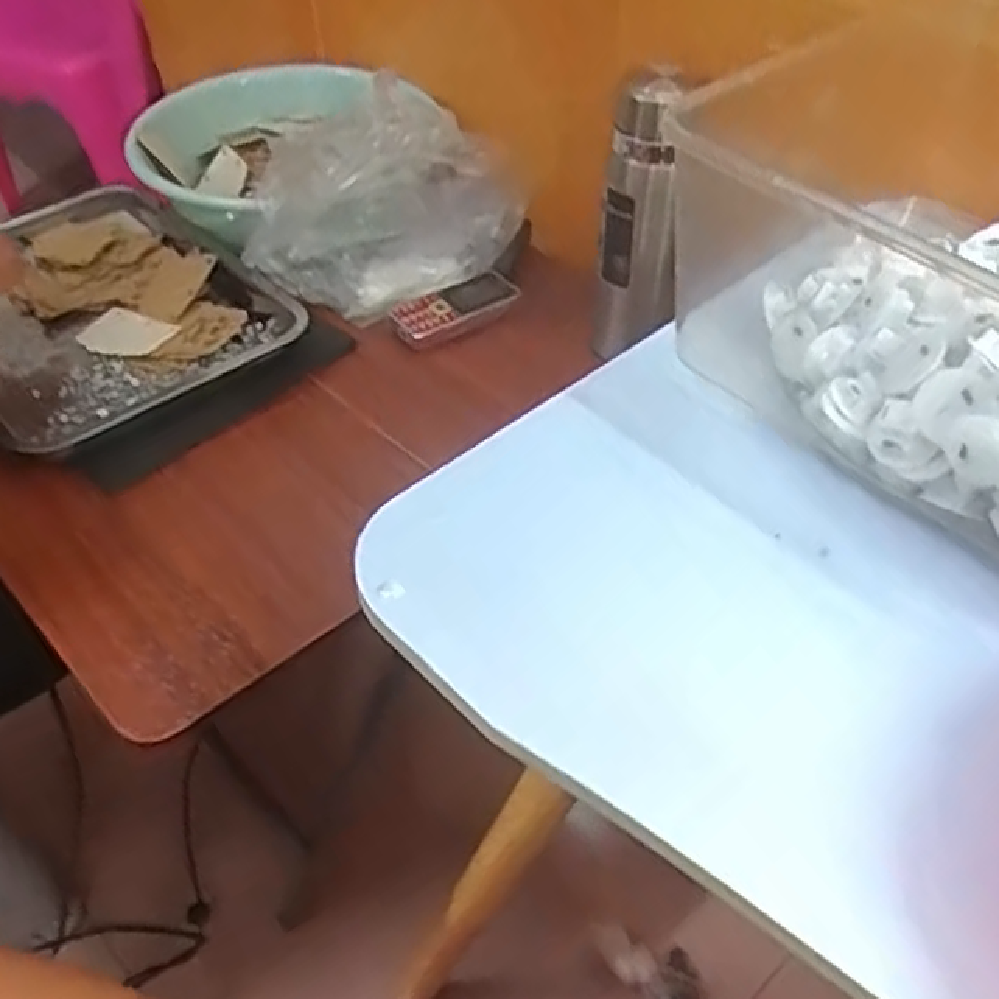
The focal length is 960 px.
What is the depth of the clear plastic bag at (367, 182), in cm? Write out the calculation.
Edges: (280, 137), (483, 273)
True span across the view ≈ 22.0 cm
Span in pixels = √((483 - 280)² + (273 - 137)²) = 244 px
Distance = focal length · true span / span in pixels = 960 · 22.0 / 244 = 86.6 cm
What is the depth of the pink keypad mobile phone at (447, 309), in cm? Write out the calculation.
Edges: (396, 333), (518, 287)
True span across the view ≈ 12.4 cm
Span in pixels = √((518 - 396)² + (333 - 287)²) = 130 px
Distance = focal length · true span / span in pixels = 960 · 12.4 / 130 = 91.6 cm
